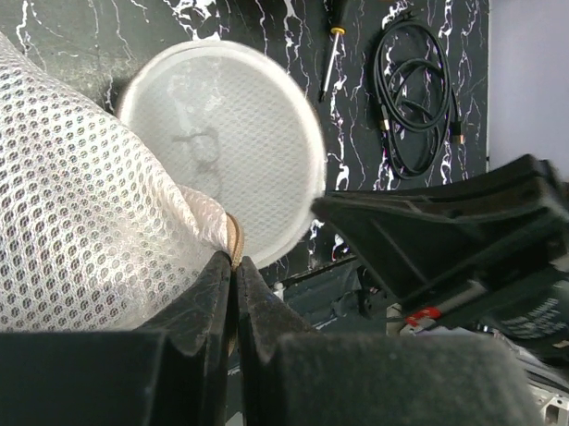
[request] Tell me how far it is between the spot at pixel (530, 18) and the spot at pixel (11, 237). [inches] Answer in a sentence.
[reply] A straight line from the spot at pixel (530, 18) to the spot at pixel (11, 237) would be 29.5 in long.
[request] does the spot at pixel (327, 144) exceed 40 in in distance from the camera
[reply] No
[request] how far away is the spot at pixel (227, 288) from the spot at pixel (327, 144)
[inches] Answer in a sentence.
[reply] The distance from the spot at pixel (327, 144) to the spot at pixel (227, 288) is 14.3 in.
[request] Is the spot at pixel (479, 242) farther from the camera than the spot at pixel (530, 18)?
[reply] No
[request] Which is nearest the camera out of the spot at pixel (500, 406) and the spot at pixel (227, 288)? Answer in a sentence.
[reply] Measured from the camera, the closer of the spot at pixel (500, 406) and the spot at pixel (227, 288) is the spot at pixel (500, 406).
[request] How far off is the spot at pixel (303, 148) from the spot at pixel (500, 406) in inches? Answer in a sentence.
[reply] The Euclidean distance from the spot at pixel (500, 406) to the spot at pixel (303, 148) measures 8.9 in.
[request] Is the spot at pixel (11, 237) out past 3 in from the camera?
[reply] Yes
